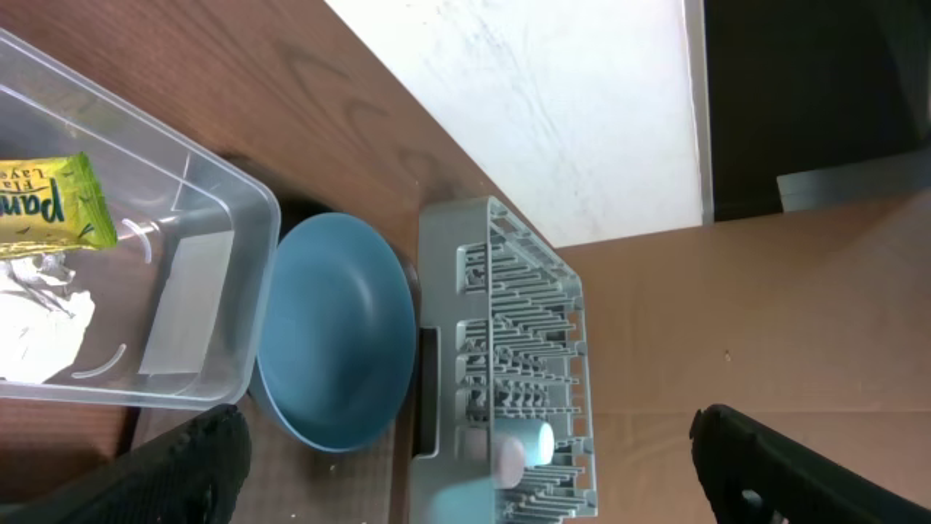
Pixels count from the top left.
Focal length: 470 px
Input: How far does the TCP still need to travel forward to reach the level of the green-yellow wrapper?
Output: about 146 millimetres
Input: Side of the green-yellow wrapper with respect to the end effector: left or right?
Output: left
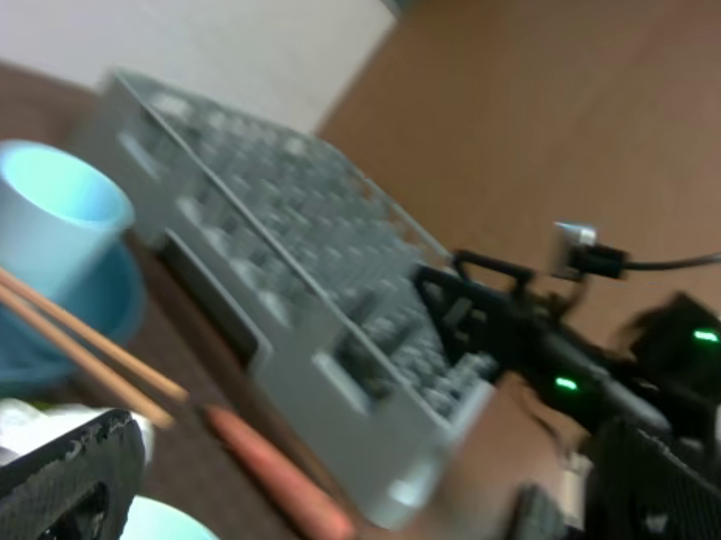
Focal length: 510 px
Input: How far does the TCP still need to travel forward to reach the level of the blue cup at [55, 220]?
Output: about 192 millimetres
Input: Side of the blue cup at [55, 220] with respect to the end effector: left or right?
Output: left
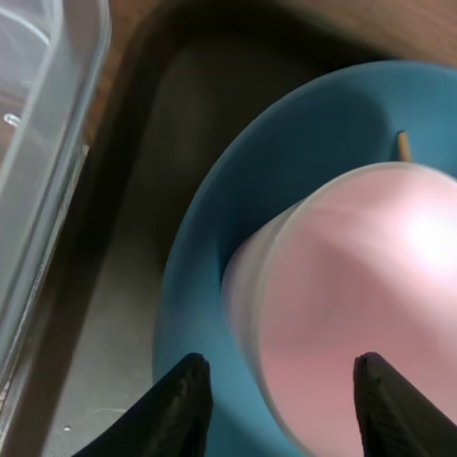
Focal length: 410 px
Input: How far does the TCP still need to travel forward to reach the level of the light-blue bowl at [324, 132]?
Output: about 96 millimetres
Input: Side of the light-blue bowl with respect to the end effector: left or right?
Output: right
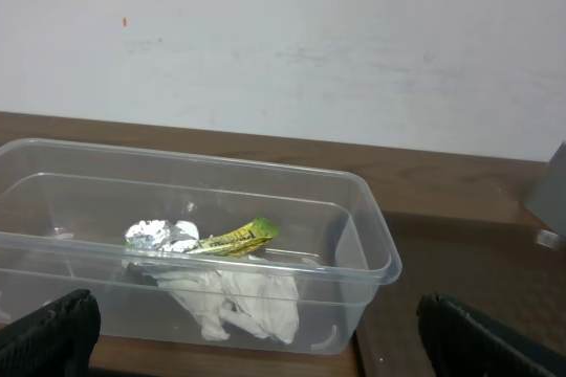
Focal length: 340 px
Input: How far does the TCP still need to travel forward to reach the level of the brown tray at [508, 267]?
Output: about 223 millimetres
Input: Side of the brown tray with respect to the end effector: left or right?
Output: right
